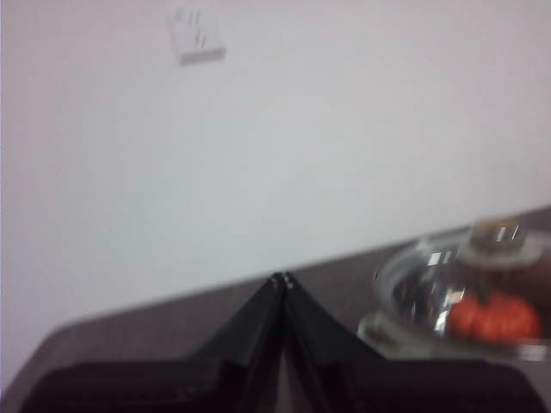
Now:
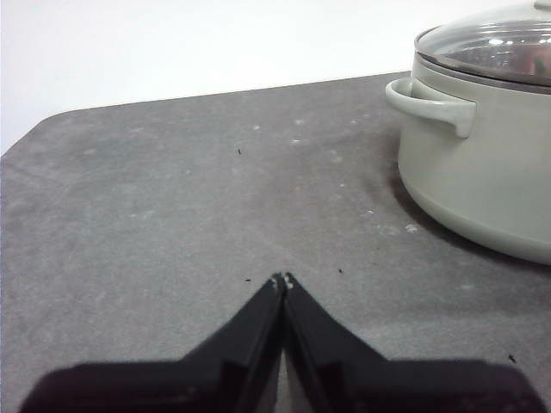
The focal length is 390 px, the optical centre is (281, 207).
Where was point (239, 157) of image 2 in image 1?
hidden
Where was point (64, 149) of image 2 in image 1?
hidden
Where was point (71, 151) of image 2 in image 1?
hidden
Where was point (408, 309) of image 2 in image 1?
out of view
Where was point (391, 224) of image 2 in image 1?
out of view
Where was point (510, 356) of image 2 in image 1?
out of view
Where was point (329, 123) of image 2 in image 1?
hidden
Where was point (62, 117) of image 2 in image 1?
[66, 333]
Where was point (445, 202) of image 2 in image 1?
out of view
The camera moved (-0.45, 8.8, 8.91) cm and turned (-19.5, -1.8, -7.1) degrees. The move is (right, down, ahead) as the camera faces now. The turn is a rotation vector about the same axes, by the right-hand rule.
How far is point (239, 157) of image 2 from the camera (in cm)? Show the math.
Match in image 1: hidden, so can't triangulate
Estimated depth ≈ 50.8 cm
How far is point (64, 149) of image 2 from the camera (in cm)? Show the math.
Match in image 1: hidden, so can't triangulate
Estimated depth ≈ 58.1 cm
